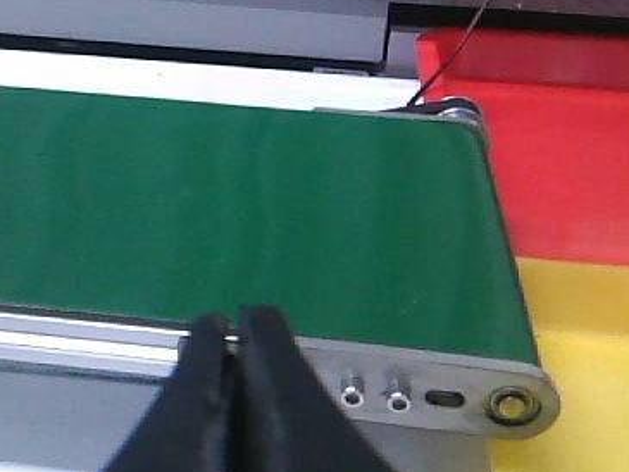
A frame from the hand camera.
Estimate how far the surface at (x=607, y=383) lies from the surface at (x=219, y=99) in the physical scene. Approximately 29.2cm.
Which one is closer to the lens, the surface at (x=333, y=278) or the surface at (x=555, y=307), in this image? The surface at (x=333, y=278).
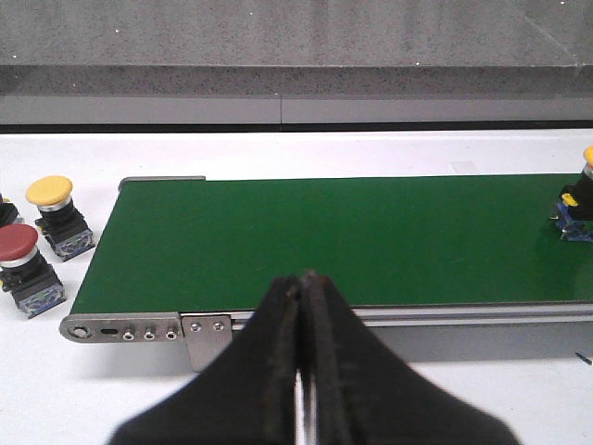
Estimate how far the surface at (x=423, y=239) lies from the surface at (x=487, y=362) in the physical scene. Approximately 10.8cm.
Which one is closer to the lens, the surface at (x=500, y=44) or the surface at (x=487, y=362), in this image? The surface at (x=487, y=362).
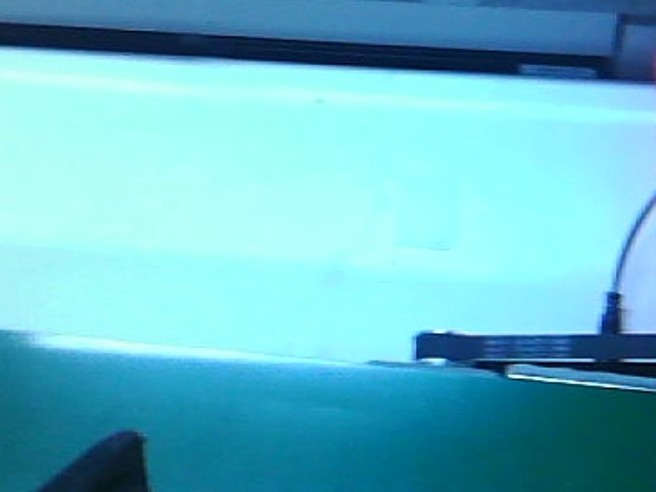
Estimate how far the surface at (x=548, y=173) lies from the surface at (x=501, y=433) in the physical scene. Approximately 17.1cm.
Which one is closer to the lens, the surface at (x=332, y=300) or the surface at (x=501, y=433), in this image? The surface at (x=501, y=433).
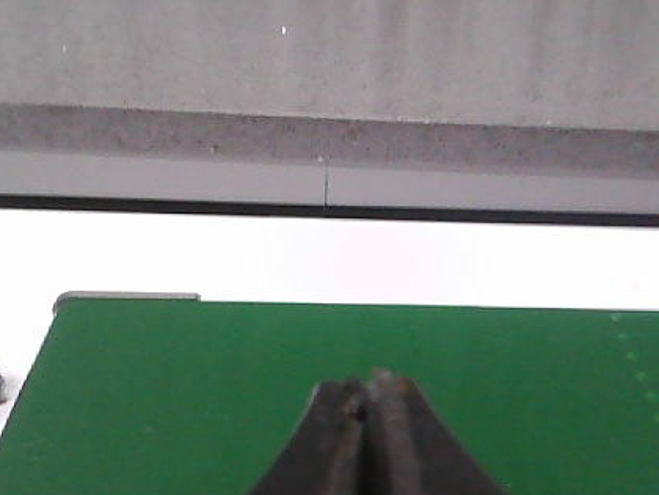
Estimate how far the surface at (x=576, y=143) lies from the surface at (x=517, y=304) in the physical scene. Approximately 14.0cm.
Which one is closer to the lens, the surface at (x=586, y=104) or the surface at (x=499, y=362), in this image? The surface at (x=499, y=362).
